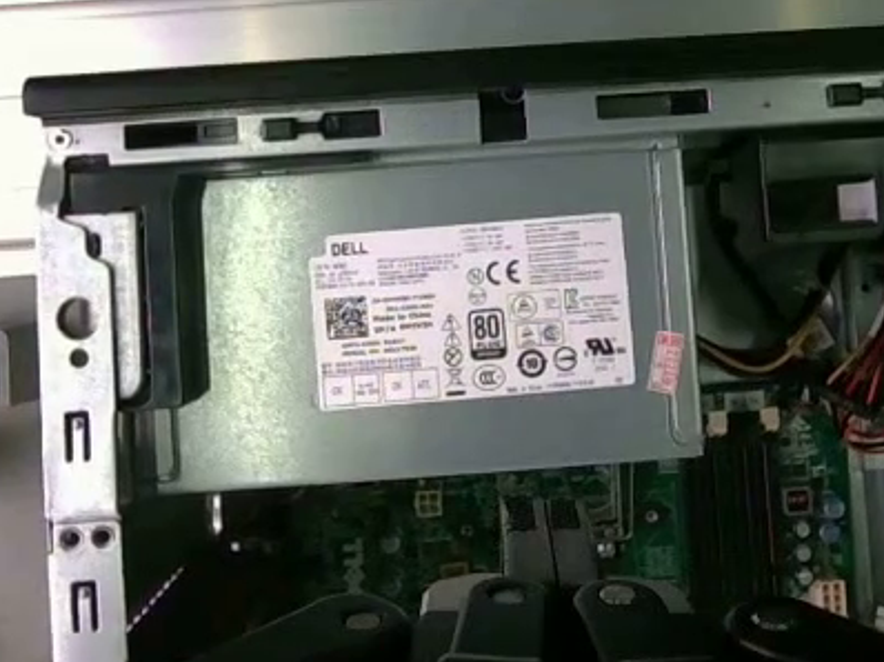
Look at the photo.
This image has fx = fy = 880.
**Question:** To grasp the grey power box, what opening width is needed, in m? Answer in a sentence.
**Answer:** It's about 0.076 m across.

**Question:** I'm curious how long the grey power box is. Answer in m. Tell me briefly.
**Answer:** 0.118 m.

